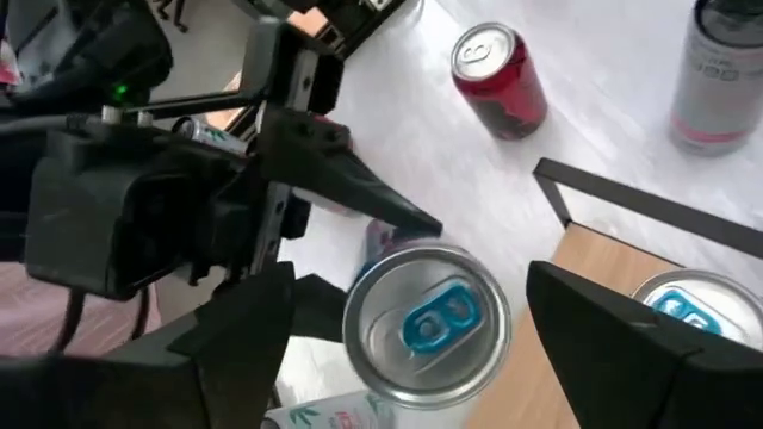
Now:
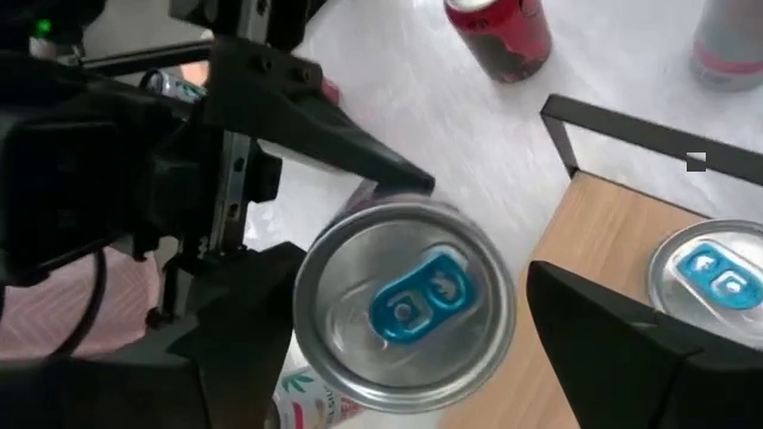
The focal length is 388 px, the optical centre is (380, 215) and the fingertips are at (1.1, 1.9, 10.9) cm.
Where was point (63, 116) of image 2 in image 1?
[161, 171]
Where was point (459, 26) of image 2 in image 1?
[464, 92]
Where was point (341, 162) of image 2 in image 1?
[371, 211]
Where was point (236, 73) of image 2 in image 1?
[287, 137]
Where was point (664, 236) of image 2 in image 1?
[643, 280]
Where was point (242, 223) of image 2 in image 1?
[276, 256]
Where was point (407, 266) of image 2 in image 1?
[430, 294]
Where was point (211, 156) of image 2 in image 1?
[259, 201]
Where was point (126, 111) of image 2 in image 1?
[197, 165]
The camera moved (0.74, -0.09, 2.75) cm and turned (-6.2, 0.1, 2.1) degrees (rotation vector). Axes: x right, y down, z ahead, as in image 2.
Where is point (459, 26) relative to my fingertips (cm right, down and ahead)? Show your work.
In image 1: (464, 92)
Lens distortion: small
Without the rotation = (464, 92) rotated by (6.2, -0.1, -2.1) degrees = (461, 41)
Parallax in y = 41 - 26 = 15 px
Pixels from centre = 41 - 215 = -174 px
Depth = (focal length · move down - pixels from centre · move ahead) / parallax = (388 · (-0.09) - (-174) · 2.75) / 15 = (-34.92 - (-478.5)) / 15 = 443.58 / 15 = 29.6 cm
Right of the camera ≈ 6.1 cm
Down from the camera ≈ -14.5 cm
Offset = (right, down, depth) - fingertips = (6.1, -14.5, 29.6) - (1.1, 1.9, 10.9) = (5.0, -16.4, 18.7) cm
Between the fingers? no
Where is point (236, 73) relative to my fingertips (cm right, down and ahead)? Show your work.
In image 1: (287, 137)
Lens distortion: small
Without the rotation = (287, 137) rotated by (6.2, -0.1, -2.1) degrees = (280, 96)
Parallax in x = 280 - 236 = 44 px
Pixels from centre = 280 - 380 = -100 px
Depth = (focal length · move right - pixels from centre · move ahead) / parallax = (388 · 0.74 - (-100) · 2.75) / 44 = (287.12 - (-275)) / 44 = 562.12 / 44 = 12.8 cm
Right of the camera = (x - centre x) · depth / focal length = (236 - 380) · 12.8 / 388 = -4.8 cm
Down from the camera = (y - centre y) · depth / focal length = (73 - 215) · 12.8 / 388 = -4.7 cm
Offset = (right, down, depth) - fingertips = (-4.8, -4.7, 12.8) - (1.1, 1.9, 10.9) = (-5.9, -6.6, 1.9) cm
Between the fingers? no
